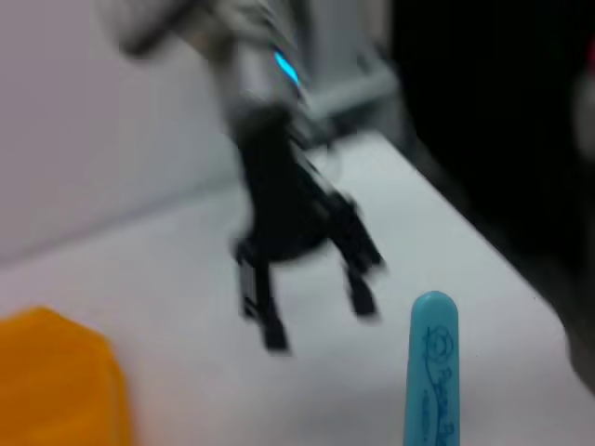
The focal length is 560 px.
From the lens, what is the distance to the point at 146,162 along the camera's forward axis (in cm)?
77.1

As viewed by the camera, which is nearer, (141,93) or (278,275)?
(278,275)

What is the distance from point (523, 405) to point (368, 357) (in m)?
0.125

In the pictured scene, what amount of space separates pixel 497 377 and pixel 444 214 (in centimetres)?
20.1

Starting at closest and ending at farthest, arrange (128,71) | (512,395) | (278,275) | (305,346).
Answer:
(512,395), (305,346), (278,275), (128,71)

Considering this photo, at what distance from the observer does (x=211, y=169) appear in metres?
0.776

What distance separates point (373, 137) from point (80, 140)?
14.76 inches

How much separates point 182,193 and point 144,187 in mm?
70

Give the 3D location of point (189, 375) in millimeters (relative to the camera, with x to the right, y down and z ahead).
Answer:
(-93, 137, 518)

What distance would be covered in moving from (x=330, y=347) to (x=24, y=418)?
28.0 cm

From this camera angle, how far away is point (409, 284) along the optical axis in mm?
536

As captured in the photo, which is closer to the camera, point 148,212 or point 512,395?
point 512,395

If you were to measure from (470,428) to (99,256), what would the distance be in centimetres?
46.5

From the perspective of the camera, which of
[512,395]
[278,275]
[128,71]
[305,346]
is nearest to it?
[512,395]

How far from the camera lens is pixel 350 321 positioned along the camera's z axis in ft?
1.709

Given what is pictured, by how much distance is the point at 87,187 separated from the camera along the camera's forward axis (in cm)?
76.2

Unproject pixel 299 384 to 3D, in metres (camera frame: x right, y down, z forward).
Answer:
(0.008, 0.135, 0.483)

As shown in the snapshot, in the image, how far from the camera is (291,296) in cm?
56.2

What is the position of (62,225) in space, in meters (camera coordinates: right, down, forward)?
(-0.305, 0.000, 0.762)

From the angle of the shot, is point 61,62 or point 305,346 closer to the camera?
point 305,346

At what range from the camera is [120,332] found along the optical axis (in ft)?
1.908

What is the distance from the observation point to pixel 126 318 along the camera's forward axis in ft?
1.952

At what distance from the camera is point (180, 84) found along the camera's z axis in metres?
0.736
